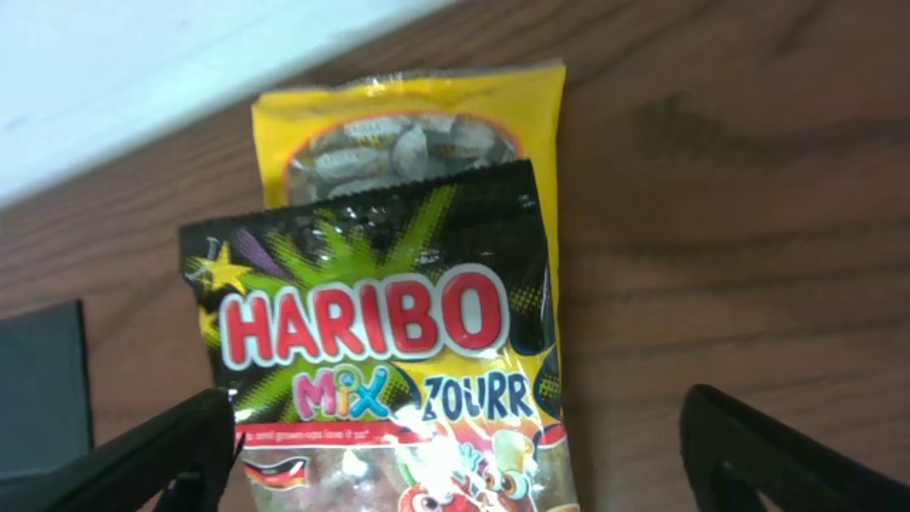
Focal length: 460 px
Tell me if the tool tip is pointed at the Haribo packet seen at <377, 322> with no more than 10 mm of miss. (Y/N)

N.

